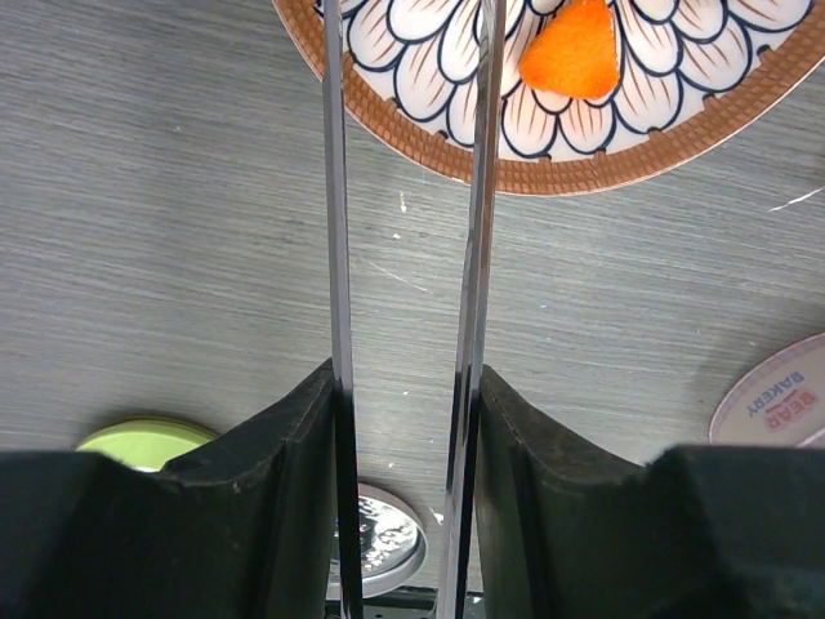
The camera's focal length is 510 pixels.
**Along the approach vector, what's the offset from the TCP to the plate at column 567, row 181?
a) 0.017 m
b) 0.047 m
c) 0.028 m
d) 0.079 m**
d)

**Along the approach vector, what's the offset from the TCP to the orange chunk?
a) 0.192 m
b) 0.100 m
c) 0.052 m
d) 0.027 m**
b)

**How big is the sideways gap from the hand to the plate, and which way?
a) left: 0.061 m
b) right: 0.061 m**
b)

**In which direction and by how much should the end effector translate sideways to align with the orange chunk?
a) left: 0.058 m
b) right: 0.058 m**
b)

